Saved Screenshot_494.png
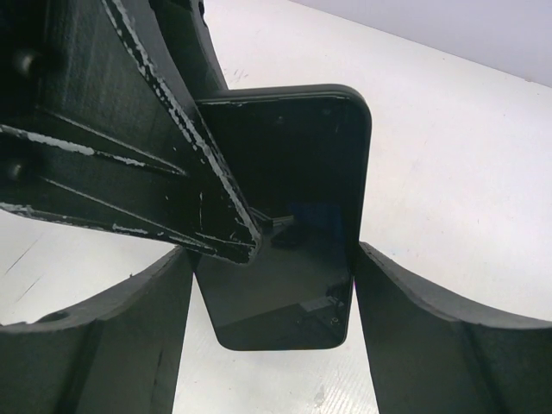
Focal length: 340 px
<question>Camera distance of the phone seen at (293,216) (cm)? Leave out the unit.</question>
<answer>12.7</answer>
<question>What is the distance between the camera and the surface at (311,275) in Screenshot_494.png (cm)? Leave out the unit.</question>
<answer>14.4</answer>
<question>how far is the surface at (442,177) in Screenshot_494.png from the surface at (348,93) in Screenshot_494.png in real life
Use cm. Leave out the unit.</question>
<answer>42.0</answer>
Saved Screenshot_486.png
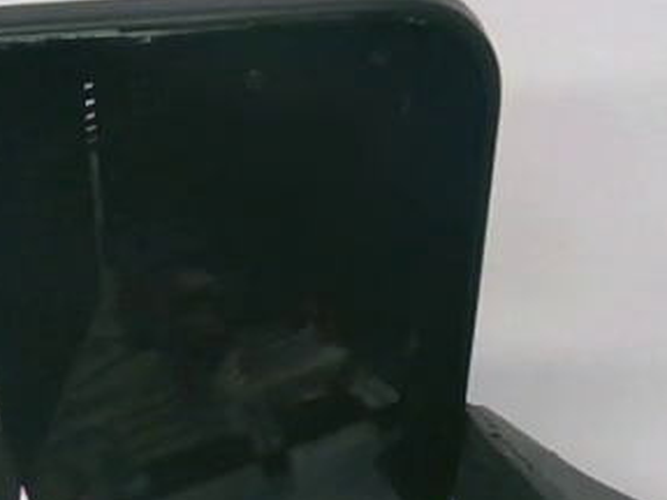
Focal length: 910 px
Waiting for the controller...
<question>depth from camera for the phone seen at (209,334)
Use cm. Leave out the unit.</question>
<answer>12.7</answer>
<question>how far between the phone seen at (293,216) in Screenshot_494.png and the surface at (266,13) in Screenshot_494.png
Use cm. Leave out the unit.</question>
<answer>64.7</answer>
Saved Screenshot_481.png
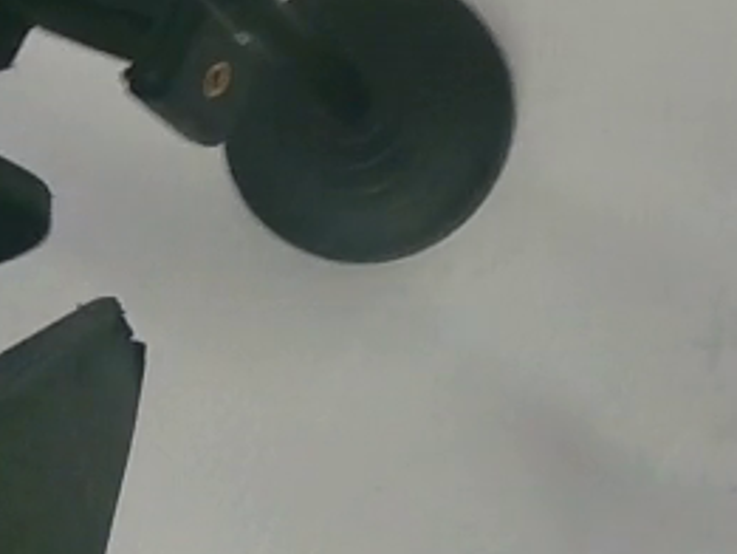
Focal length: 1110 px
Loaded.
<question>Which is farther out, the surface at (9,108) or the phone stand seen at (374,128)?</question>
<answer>surface at (9,108)</answer>
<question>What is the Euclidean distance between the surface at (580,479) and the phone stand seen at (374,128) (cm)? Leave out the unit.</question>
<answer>14.2</answer>
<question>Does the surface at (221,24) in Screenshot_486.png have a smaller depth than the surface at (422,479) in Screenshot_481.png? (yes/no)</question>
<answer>Yes.</answer>
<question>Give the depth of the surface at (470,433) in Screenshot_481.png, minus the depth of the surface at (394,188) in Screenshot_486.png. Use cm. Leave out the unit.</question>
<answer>26.7</answer>
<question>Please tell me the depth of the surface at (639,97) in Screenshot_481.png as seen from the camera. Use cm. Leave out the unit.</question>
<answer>38.7</answer>
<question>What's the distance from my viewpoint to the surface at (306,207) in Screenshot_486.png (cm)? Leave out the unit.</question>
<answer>11.7</answer>
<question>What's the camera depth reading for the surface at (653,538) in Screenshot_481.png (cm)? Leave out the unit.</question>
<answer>36.1</answer>
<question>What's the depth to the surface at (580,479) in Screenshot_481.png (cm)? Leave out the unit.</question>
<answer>37.1</answer>
